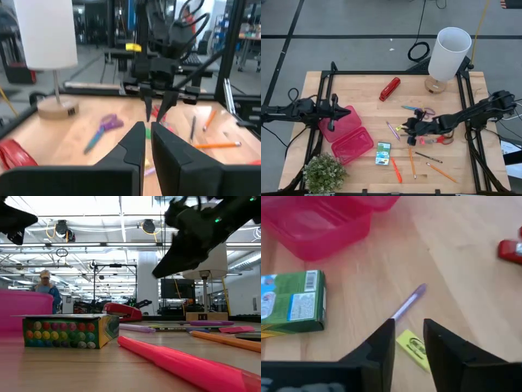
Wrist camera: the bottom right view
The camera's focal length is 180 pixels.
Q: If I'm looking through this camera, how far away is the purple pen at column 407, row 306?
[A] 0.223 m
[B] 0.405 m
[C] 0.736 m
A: [A] 0.223 m
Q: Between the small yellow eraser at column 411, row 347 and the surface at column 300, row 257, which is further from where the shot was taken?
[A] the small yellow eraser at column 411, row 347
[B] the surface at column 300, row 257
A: [B] the surface at column 300, row 257
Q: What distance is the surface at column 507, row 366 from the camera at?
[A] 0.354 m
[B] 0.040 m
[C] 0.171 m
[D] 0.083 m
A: [B] 0.040 m
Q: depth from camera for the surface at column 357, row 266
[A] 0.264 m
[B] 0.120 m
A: [A] 0.264 m
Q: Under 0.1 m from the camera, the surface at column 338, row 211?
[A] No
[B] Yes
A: [A] No
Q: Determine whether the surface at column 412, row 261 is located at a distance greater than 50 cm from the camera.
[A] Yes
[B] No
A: [B] No
